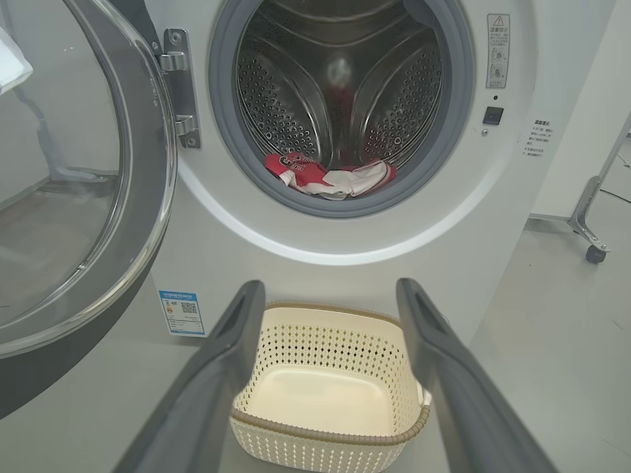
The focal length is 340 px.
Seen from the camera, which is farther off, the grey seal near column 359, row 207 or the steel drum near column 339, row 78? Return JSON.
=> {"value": "steel drum"}
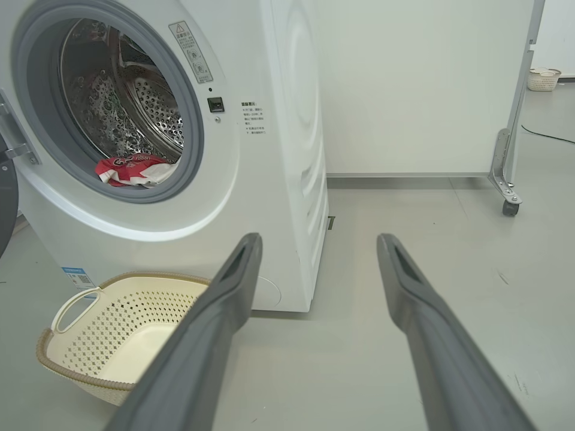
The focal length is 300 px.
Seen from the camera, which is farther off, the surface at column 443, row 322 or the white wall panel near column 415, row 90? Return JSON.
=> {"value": "white wall panel near column 415, row 90"}
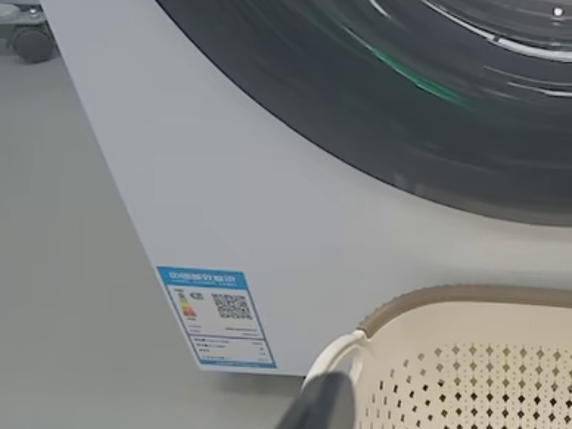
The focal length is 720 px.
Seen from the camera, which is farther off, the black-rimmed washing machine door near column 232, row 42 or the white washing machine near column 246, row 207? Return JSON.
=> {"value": "white washing machine"}
